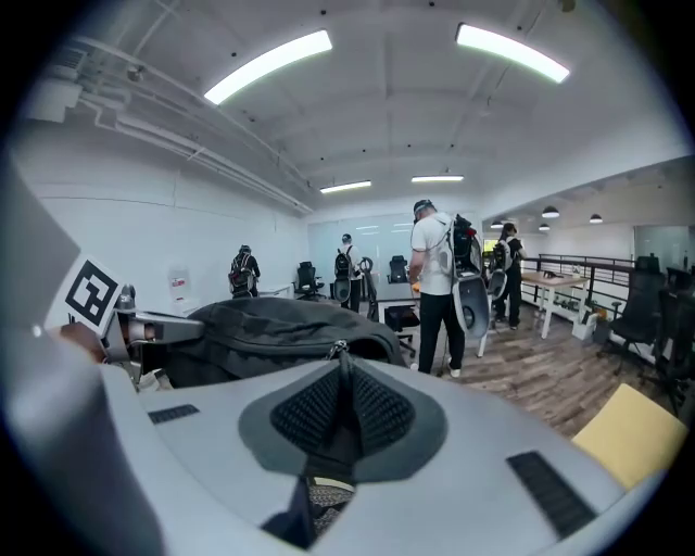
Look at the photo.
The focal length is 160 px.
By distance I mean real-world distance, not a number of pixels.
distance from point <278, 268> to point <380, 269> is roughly 9.6 ft
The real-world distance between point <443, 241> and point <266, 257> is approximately 11.8 ft.
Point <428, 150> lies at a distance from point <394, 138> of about 3.3 ft.
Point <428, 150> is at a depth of 10.8 ft.
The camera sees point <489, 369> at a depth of 4.2 ft.
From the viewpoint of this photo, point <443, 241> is 3.6 ft away.
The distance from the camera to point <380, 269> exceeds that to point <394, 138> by 6.4 ft.
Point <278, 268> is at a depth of 12.8 ft.
